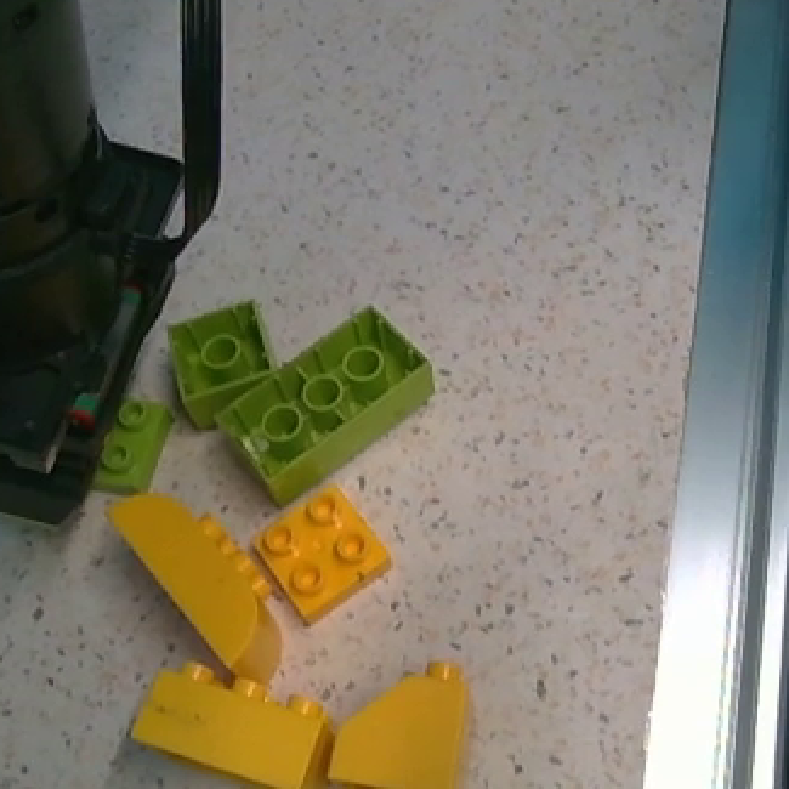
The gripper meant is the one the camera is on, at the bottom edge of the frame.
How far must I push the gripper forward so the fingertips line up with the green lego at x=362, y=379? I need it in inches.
8
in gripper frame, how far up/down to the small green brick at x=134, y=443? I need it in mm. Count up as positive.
-74
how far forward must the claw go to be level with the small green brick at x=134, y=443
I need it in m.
0.21
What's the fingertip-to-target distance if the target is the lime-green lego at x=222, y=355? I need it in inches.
9
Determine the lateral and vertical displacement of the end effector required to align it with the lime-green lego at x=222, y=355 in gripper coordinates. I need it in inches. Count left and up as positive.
[2, -2]
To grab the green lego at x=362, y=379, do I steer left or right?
left
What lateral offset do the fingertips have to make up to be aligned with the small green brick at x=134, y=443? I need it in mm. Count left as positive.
89
